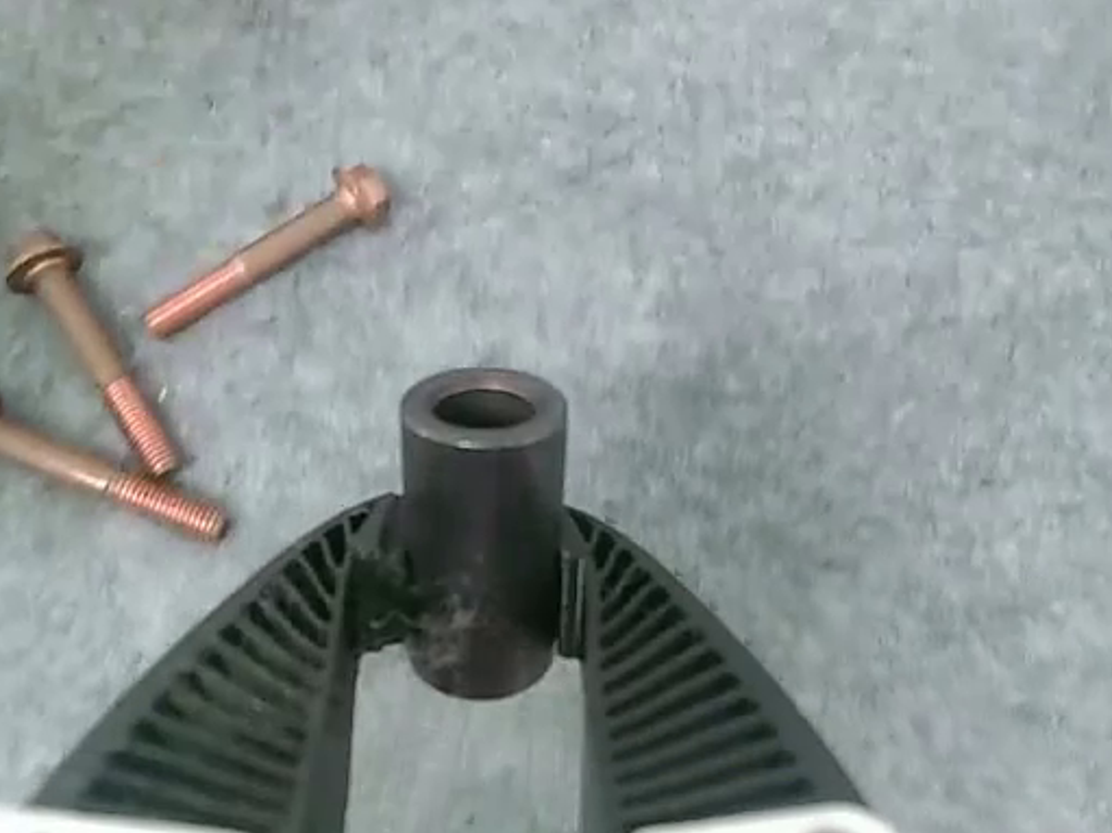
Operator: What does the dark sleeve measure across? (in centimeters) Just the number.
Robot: 2.1
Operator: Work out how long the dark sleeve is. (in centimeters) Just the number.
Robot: 4.2
